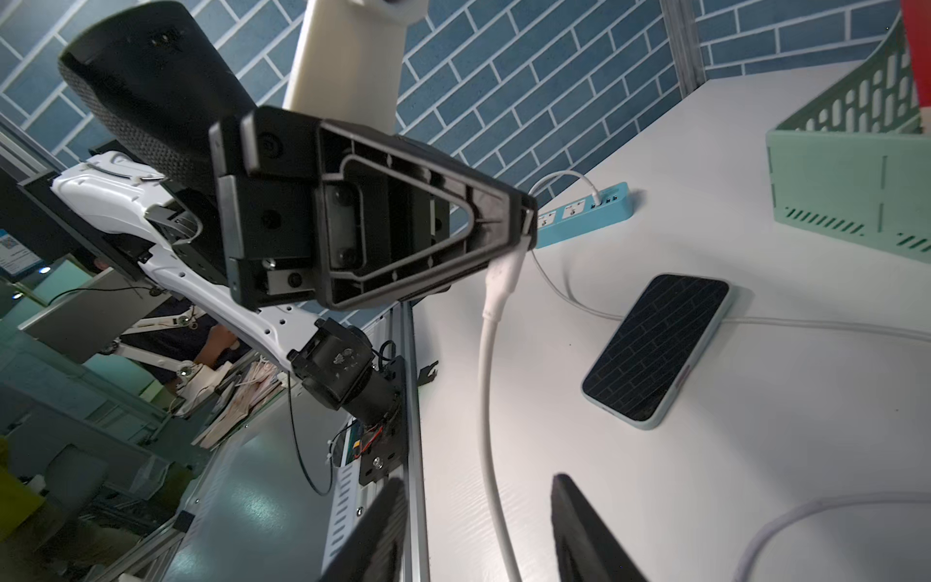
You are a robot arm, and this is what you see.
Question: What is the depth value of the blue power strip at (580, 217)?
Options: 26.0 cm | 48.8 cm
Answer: 48.8 cm

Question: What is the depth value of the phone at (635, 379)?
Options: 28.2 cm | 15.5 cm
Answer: 28.2 cm

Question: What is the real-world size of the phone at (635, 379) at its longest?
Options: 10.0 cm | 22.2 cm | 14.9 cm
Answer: 14.9 cm

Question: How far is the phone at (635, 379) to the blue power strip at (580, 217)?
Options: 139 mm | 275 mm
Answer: 275 mm

